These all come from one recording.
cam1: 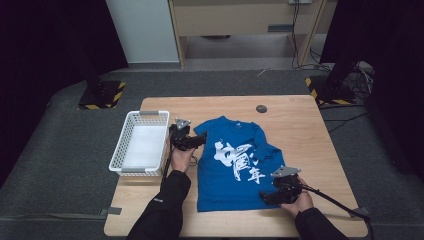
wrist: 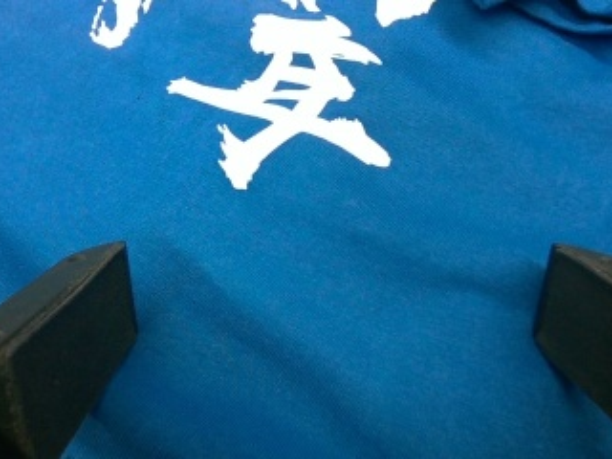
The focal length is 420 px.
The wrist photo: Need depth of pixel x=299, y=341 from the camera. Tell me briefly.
Approximately 9 cm.

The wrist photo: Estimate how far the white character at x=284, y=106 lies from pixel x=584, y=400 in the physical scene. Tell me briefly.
I get 10 cm.

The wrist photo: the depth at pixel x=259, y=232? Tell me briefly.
It's roughly 10 cm from the lens.

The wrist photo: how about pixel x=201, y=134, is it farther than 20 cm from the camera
Nope.

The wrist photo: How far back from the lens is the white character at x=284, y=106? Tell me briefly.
The white character at x=284, y=106 sits about 12 cm away.

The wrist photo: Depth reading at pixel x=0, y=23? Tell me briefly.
That's 14 cm.

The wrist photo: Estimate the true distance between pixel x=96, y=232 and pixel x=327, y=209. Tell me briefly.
They're about 6 cm apart.

